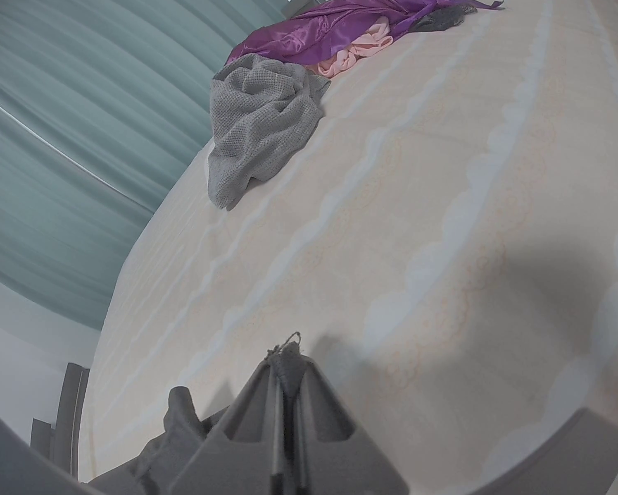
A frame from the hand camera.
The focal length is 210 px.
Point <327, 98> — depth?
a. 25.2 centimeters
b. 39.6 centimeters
a.
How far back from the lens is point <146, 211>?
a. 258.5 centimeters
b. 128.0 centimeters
b.
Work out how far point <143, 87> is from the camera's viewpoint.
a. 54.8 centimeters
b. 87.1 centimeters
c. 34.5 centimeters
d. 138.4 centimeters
b.
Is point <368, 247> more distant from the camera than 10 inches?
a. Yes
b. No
b.
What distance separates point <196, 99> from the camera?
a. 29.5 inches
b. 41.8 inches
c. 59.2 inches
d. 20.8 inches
b.
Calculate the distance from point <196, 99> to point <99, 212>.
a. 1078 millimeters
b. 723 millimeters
a.
